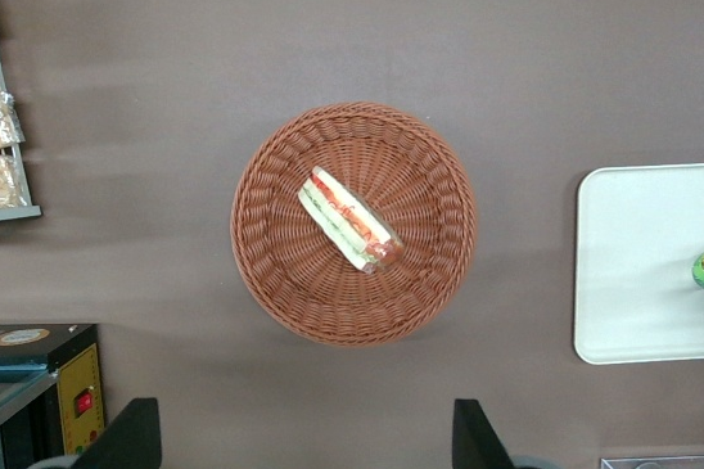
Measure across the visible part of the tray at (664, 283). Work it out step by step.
Physical size ≈ 25.4 cm
Endpoints: (664, 166), (664, 360)
Size in the image = 360 − 166 = 194 px
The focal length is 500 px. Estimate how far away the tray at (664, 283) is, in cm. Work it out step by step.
Distance = focal length × physical size / size in the image = 500 × 25.4 / 194 = 65.5 cm
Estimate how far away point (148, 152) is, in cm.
60.4
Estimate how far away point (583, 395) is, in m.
0.66
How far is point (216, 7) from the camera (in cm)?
57.8
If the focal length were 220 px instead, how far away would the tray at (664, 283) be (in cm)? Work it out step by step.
Distance = focal length × physical size / size in the image = 220 × 25.4 / 194 = 28.8 cm
